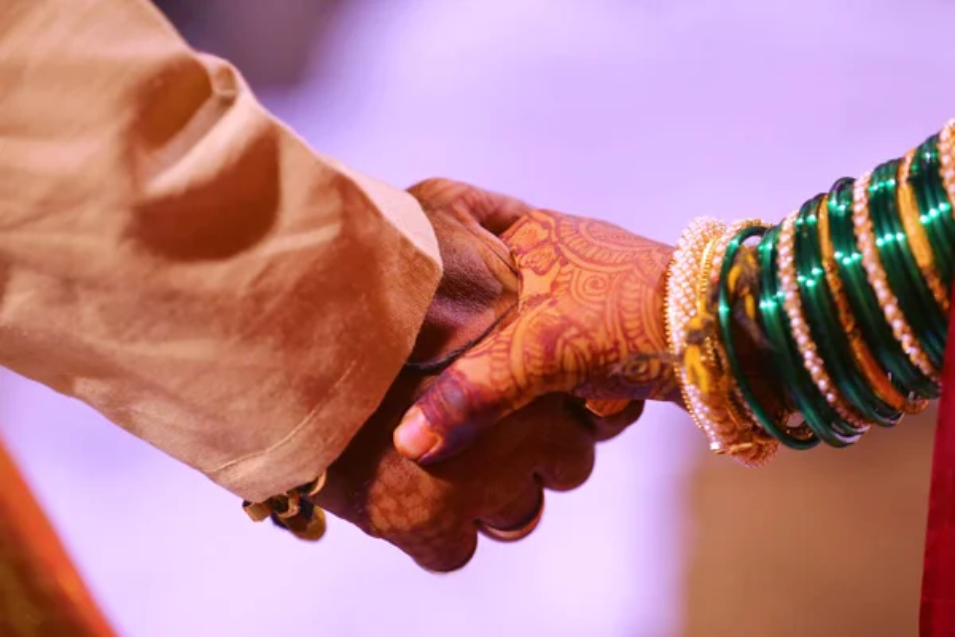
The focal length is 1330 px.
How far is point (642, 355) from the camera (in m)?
0.38
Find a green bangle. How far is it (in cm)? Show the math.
Location: (831, 324)
Endpoints: (799, 211), (866, 419)
Size in the image = √((866 − 799)² + (419 − 211)²) = 219 px
Actual size ≈ 6.0 cm
Distance from the camera = focal length × actual size ÷ size in the image = 1330 × 6.0 ÷ 219 = 36.4 cm
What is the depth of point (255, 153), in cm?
36.8
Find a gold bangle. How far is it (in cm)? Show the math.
Location: (678, 343)
Endpoints: (685, 231), (739, 461)
Size in the image = √((739 − 685)² + (461 − 231)²) = 236 px
Actual size ≈ 6.8 cm
Distance from the camera = focal length × actual size ÷ size in the image = 1330 × 6.8 ÷ 236 = 38.3 cm
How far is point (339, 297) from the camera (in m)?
0.38
